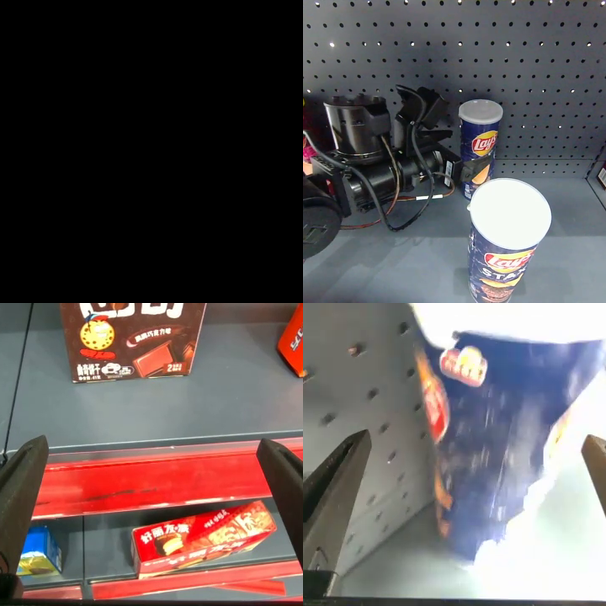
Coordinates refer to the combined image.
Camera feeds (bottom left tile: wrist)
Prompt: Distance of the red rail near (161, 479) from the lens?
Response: 18.6 centimeters

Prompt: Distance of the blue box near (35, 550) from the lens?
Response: 42.6 centimeters

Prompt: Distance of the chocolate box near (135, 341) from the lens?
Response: 18.4 centimeters

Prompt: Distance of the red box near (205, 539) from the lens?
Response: 45.3 centimeters

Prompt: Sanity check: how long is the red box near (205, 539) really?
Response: 24.1 centimeters

